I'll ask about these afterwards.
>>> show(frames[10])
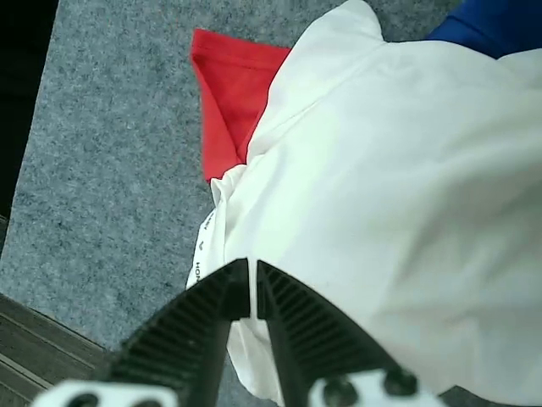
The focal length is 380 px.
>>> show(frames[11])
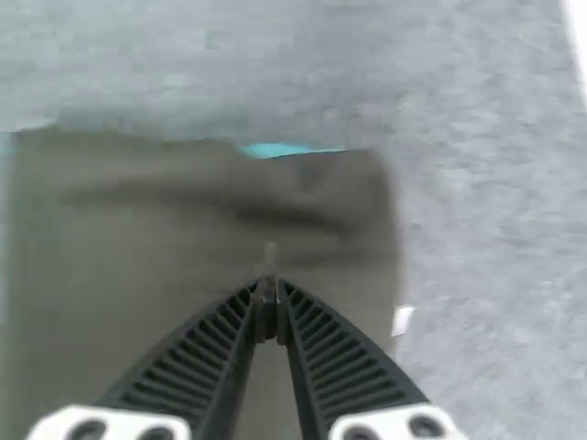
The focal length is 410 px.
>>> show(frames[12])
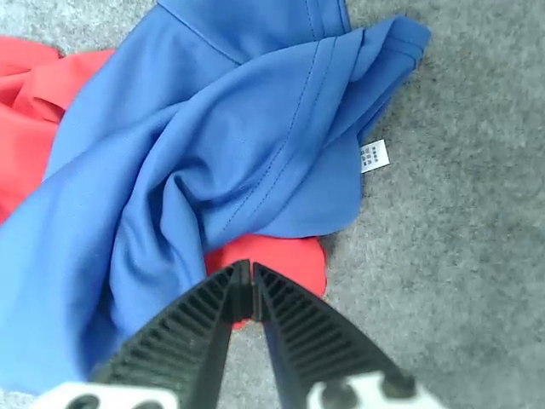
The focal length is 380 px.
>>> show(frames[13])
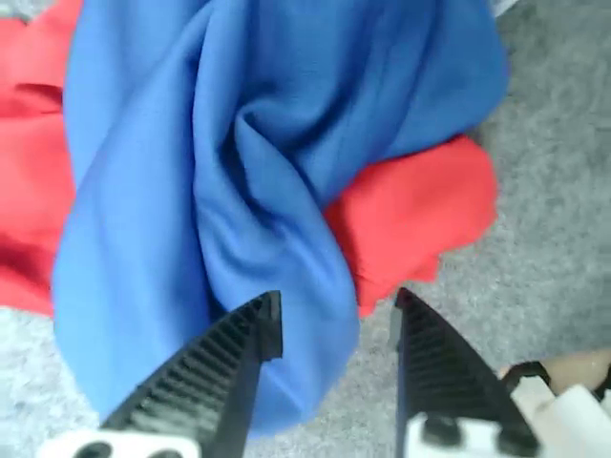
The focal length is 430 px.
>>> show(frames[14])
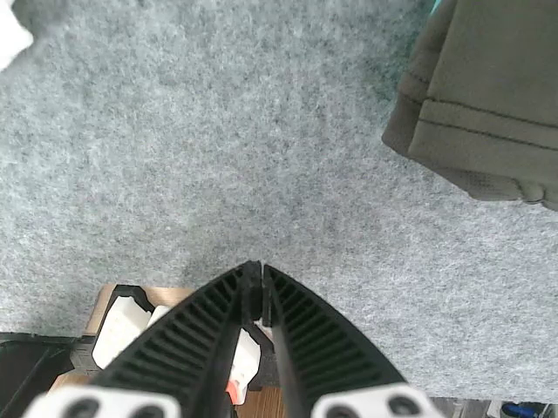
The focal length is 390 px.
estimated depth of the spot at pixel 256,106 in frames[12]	17.4 cm
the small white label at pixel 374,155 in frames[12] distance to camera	20.5 cm
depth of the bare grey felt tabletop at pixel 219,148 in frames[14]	19.0 cm
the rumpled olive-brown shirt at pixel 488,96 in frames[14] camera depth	11.9 cm
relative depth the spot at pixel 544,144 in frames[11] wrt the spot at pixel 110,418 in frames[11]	19.0 cm
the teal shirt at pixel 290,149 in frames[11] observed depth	21.1 cm
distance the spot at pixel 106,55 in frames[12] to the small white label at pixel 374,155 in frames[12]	15.1 cm
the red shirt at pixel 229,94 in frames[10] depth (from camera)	26.0 cm
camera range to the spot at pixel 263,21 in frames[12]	19.7 cm
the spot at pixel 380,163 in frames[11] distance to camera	21.9 cm
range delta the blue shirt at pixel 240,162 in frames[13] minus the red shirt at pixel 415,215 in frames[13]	-2.3 cm
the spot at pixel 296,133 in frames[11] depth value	21.5 cm
